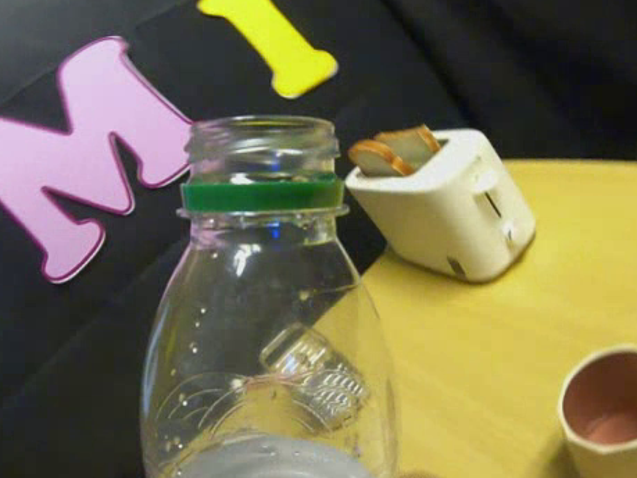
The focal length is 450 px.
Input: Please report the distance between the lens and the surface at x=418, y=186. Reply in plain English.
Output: Depth: 19.4 inches.
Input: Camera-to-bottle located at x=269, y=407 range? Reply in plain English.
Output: It's about 3.1 inches away.
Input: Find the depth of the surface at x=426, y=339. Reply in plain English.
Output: Roughly 20.9 inches from the viewpoint.
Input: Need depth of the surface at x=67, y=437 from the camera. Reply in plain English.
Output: Looks like 21.8 inches.
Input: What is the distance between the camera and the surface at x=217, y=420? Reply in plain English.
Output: I'd say 3.0 inches.
